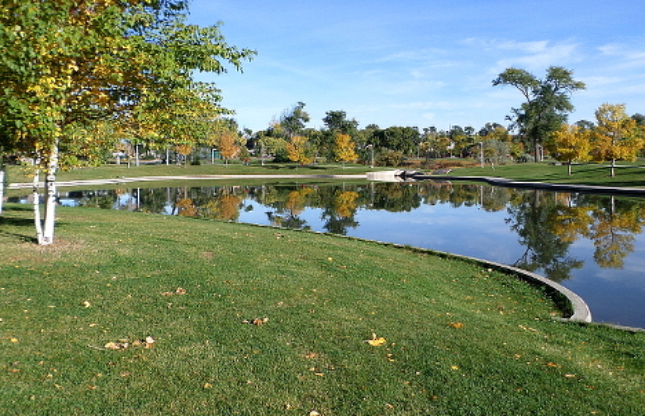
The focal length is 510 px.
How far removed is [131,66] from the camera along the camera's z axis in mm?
9545

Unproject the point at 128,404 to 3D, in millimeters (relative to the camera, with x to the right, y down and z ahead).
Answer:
(-1697, 1717, 4566)

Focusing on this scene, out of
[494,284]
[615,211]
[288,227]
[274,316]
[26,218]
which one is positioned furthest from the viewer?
[615,211]

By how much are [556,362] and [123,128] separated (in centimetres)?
910

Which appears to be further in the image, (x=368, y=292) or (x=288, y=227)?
(x=288, y=227)

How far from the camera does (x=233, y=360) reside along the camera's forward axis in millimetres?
5583

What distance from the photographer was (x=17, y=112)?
8.05 metres

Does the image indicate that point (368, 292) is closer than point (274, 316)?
No

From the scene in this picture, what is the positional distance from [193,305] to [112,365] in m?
2.16

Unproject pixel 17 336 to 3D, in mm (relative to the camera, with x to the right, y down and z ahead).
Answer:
(-3445, 1450, 5844)

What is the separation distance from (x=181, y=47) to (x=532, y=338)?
7951 mm

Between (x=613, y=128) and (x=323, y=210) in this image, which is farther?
(x=613, y=128)

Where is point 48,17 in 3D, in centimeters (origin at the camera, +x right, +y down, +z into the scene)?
(-444, -310, 815)

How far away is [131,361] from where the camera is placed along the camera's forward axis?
542 cm

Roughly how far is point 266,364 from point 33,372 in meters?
2.25

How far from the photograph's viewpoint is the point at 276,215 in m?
24.1

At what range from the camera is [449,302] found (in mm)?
9084

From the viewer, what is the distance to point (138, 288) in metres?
8.06

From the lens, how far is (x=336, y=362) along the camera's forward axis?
5691 millimetres

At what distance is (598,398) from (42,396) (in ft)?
17.5

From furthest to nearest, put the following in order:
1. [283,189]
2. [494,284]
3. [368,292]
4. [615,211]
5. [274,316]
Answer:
[283,189], [615,211], [494,284], [368,292], [274,316]

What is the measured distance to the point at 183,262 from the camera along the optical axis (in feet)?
33.2

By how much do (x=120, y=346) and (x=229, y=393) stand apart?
5.48 ft
